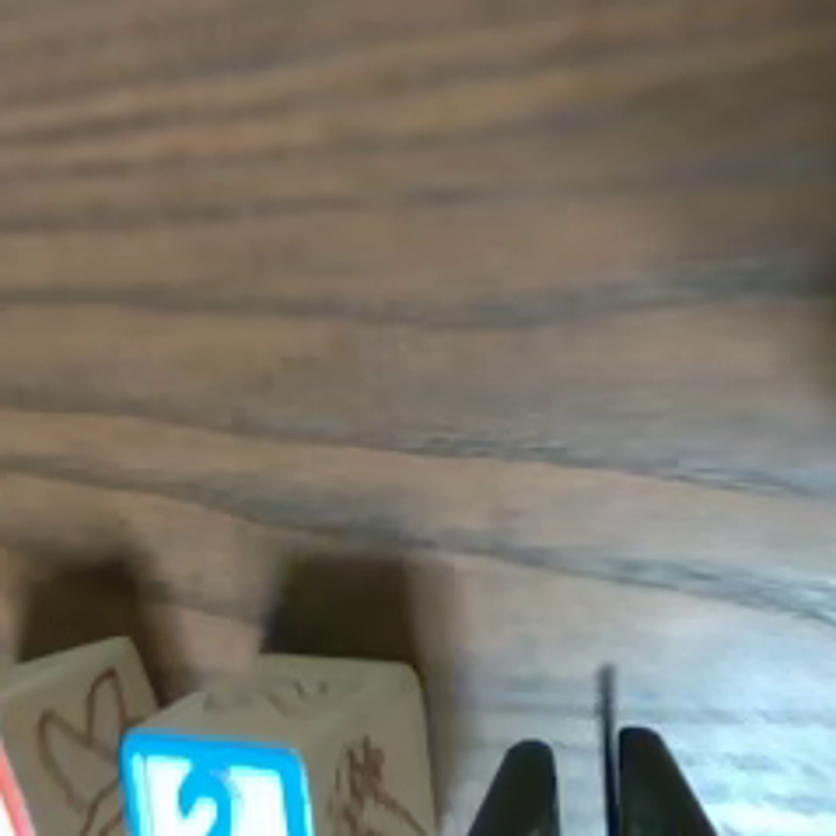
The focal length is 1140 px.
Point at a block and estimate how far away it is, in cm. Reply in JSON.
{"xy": [274, 771], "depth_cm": 14.1}
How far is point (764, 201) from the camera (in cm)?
13.7
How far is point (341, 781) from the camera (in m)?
0.147
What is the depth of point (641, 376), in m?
0.146
